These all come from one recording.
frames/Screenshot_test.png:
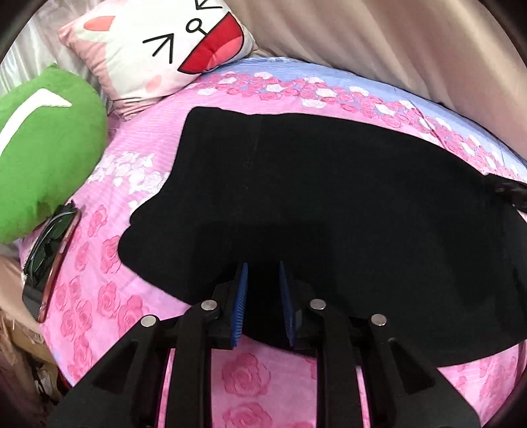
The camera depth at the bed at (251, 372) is 102 mm.
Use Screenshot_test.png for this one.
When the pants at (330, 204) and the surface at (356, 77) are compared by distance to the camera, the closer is the pants at (330, 204).
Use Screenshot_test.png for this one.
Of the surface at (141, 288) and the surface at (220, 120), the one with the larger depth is the surface at (220, 120).
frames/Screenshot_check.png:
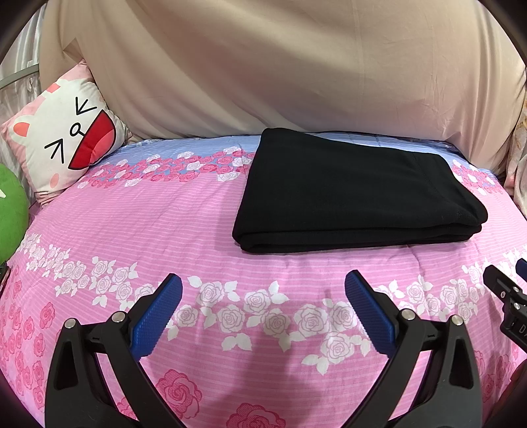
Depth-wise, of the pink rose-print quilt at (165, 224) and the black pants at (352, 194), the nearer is the black pants.
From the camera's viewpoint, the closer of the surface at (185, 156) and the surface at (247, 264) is the surface at (247, 264).
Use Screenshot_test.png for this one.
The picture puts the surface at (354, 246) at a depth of 130 mm.
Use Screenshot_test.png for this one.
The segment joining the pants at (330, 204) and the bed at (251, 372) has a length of 131 mm.
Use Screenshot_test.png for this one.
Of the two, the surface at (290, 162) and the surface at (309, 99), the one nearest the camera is the surface at (290, 162).
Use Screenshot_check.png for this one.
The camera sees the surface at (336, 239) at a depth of 175 mm.
